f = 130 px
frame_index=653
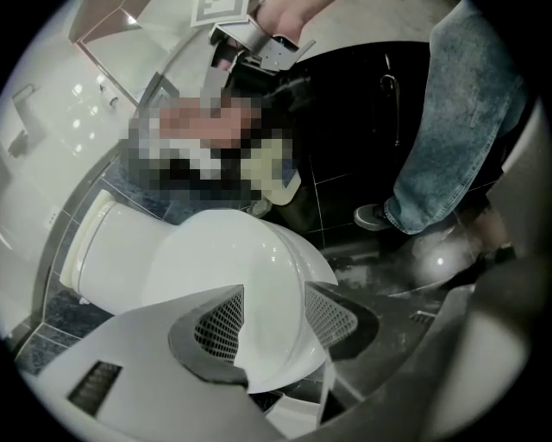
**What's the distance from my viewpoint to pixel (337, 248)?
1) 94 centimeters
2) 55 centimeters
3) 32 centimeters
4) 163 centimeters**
2) 55 centimeters

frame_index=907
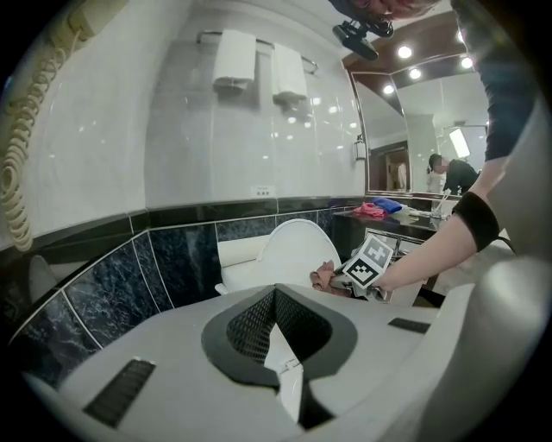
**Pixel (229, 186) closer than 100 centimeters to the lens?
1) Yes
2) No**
1) Yes

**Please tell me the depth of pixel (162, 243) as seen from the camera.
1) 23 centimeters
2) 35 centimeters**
2) 35 centimeters

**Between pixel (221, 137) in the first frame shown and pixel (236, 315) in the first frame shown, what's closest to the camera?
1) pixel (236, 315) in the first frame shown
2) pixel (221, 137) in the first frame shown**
1) pixel (236, 315) in the first frame shown

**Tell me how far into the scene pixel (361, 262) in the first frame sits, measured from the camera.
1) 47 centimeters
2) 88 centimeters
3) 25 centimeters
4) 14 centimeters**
1) 47 centimeters

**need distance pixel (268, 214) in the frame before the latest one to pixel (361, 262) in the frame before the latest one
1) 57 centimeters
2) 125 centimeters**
1) 57 centimeters

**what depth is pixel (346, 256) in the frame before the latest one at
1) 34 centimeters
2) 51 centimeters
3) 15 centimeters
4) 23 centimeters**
2) 51 centimeters

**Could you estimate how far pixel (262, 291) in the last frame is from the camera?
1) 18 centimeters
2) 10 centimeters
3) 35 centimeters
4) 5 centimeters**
2) 10 centimeters

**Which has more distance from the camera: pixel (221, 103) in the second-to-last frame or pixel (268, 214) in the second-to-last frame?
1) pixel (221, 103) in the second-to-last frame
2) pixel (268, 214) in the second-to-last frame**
2) pixel (268, 214) in the second-to-last frame

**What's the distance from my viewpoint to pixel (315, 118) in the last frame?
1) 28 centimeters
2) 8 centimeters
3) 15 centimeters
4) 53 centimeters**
4) 53 centimeters

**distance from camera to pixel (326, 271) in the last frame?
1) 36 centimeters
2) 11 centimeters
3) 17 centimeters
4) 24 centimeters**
1) 36 centimeters

